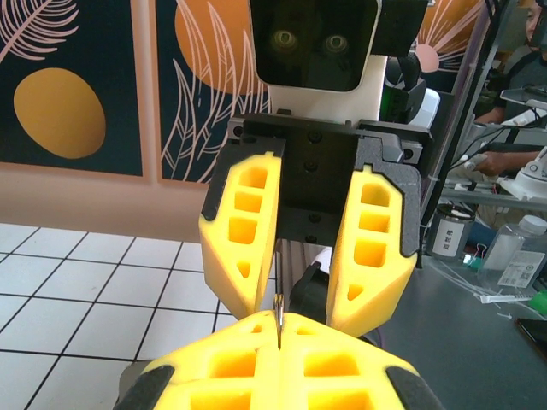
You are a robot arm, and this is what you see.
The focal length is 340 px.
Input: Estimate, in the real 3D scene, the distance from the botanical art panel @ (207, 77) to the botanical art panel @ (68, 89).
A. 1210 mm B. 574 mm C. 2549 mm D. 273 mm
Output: D
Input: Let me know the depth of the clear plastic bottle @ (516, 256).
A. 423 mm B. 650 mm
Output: B
